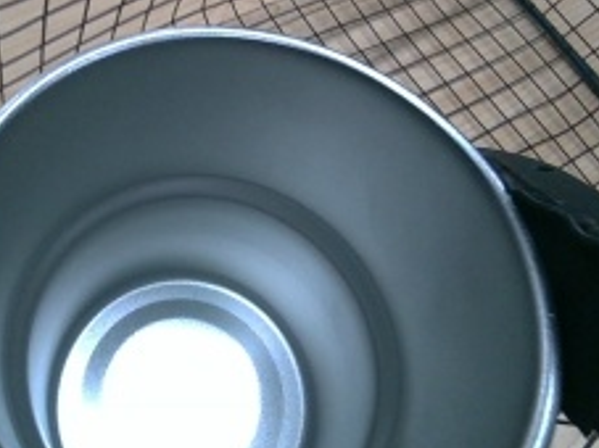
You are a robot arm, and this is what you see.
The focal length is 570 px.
### For this image, determine the depth of the spot at pixel (127, 69). Reply in plain English.
The spot at pixel (127, 69) is at a depth of 7.6 cm.

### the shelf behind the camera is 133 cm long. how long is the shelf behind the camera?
the shelf is 133 cm long.

### Please report the distance between the lens and the steel cup at pixel (233, 278). Reply in plain English.
Seen from the camera, the steel cup at pixel (233, 278) lies at a depth of 10.7 cm.

### I'd like the distance from the camera to the spot at pixel (246, 285). Reply in plain English.
As far as I can tell, the spot at pixel (246, 285) is 10.7 cm from the camera.

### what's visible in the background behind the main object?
there's a dark wire mesh with a light brown surface showing through it.

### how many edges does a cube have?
twelve edges

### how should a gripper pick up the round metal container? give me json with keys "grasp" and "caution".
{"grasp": "pinch the rim with one finger inside and one outside", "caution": "lift straight up so it doesn't catch on the wire mesh"}

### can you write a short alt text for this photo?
a close-up view down into a round, grey metal container with a shiny rim and a bright bottom.

